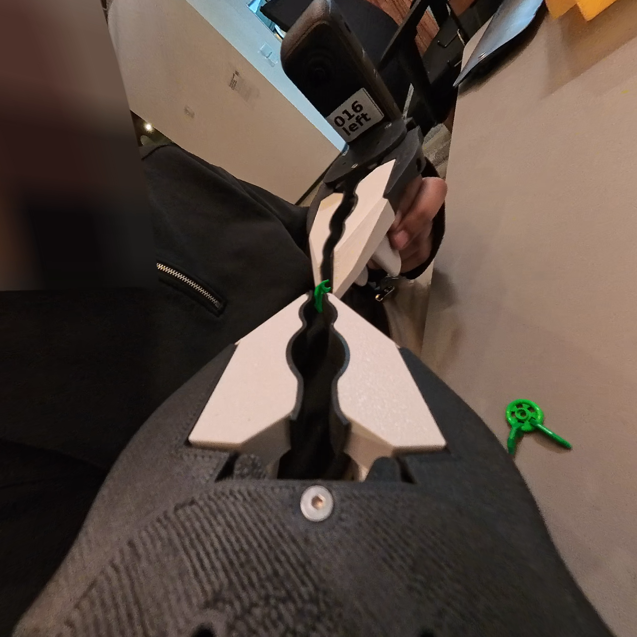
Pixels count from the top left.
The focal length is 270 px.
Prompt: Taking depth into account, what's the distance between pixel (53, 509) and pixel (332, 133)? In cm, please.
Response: Around 450.4 cm.

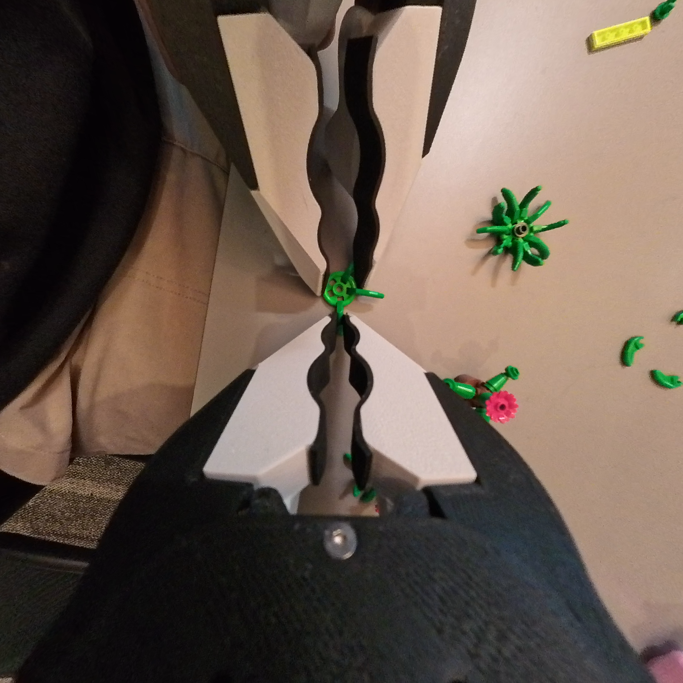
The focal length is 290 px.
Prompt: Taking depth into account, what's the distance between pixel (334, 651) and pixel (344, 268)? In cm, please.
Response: Around 14.5 cm.

